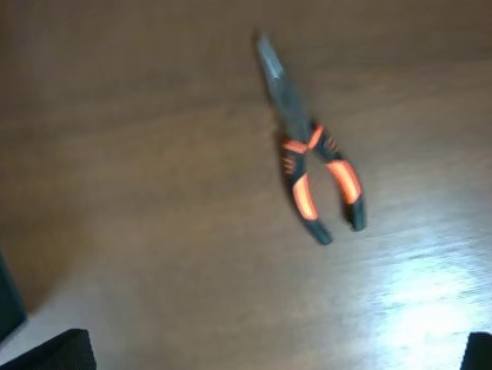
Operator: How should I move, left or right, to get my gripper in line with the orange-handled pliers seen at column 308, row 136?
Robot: right
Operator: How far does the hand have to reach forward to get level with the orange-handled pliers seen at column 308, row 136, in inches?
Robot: ~8.6 inches
